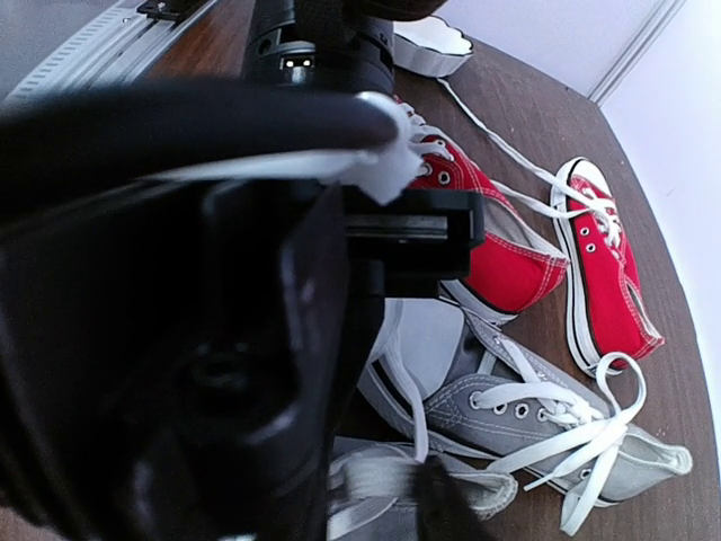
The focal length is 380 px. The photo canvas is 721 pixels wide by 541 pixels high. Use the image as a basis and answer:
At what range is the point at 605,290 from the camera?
0.874 ft

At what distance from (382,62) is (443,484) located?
0.126 meters

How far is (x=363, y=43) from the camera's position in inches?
4.29

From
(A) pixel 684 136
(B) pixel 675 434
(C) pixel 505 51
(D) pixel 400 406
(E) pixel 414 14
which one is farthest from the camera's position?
(C) pixel 505 51

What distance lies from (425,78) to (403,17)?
1.230ft

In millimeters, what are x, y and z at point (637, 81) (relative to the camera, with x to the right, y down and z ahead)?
(540, -371, 566)

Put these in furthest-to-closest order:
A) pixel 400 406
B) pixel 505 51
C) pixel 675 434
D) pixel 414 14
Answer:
pixel 505 51 > pixel 675 434 > pixel 400 406 > pixel 414 14

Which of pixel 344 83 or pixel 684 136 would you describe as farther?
pixel 684 136

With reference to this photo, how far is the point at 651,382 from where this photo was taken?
0.989 ft

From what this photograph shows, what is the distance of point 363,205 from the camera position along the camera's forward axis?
9.4 centimetres

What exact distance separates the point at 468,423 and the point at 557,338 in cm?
14.8

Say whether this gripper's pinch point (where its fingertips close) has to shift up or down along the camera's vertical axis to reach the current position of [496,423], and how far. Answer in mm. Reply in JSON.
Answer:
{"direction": "down", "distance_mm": 29}

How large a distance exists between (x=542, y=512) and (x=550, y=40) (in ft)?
2.539

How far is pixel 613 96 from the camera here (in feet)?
2.069

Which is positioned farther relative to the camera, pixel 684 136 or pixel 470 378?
pixel 684 136

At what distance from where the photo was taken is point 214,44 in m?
0.346

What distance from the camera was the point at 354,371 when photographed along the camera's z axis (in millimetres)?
98

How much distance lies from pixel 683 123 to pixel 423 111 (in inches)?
19.15

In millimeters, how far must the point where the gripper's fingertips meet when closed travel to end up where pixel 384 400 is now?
99

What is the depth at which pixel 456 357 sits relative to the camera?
7.76 inches

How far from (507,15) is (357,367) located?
29.18 inches

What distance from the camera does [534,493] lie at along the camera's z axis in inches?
8.38

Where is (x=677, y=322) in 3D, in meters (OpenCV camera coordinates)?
(0.392, 0.069, 0.368)

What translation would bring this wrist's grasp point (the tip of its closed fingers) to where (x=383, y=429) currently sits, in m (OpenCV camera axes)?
(0.008, 0.039, 0.116)

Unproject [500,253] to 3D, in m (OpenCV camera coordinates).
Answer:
(0.088, -0.010, 0.240)

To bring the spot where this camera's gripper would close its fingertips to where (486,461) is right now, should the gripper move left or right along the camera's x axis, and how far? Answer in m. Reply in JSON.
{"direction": "right", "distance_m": 0.070}

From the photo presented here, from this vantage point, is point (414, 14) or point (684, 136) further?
point (684, 136)
